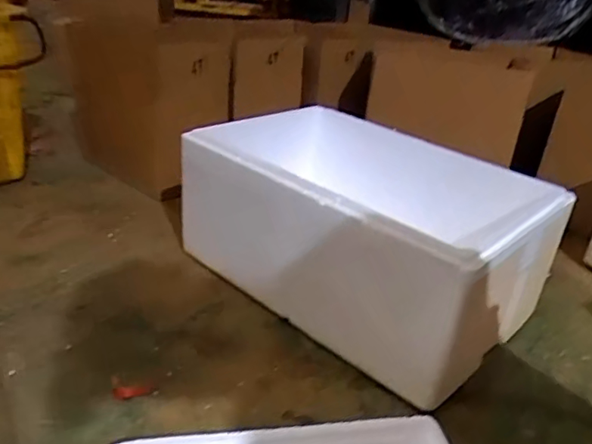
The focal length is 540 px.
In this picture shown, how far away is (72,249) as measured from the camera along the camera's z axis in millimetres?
956

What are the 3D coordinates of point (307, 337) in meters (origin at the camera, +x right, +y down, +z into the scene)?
(0.017, 0.174, 0.808)

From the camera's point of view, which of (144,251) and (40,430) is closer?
(40,430)

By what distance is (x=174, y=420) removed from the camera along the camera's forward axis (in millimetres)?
651

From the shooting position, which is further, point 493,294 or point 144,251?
point 144,251

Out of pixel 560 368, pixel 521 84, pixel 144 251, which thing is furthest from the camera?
pixel 521 84

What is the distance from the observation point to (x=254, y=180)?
0.765m

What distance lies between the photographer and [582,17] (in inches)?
78.23

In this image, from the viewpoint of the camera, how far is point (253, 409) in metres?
0.679

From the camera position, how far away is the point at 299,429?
1.889 ft

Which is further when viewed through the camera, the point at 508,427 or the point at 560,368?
the point at 560,368

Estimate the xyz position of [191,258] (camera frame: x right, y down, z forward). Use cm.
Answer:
(-18.4, 6.5, 95.1)

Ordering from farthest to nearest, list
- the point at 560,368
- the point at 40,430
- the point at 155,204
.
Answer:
the point at 155,204 > the point at 560,368 > the point at 40,430

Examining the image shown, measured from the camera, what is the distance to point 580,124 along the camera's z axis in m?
1.259

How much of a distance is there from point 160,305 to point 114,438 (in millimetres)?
252

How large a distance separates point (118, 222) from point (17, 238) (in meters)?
0.184

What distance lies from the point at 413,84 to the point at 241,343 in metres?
0.841

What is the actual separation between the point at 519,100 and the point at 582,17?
81.8 centimetres

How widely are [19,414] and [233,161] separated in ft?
1.421

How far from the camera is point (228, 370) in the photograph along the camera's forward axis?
73.1 cm

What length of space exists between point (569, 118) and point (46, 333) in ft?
3.842

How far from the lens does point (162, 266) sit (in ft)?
3.068

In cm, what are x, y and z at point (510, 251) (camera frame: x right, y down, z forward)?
(26.3, 3.7, 65.3)
